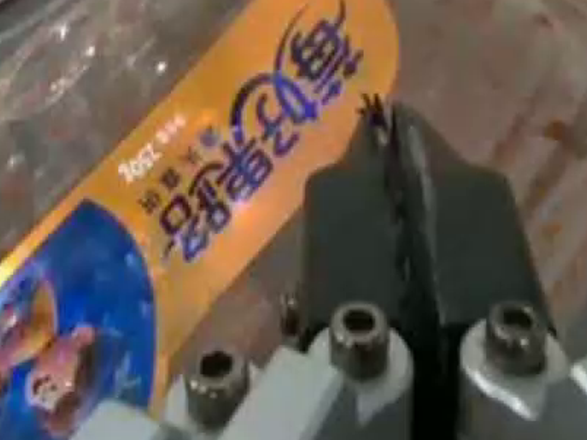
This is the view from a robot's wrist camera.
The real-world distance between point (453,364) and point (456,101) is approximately 9.1 centimetres.
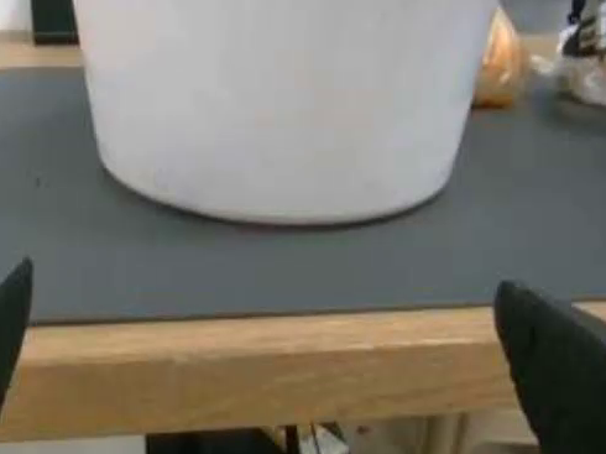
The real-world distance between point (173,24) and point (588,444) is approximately 18.5 centimetres.
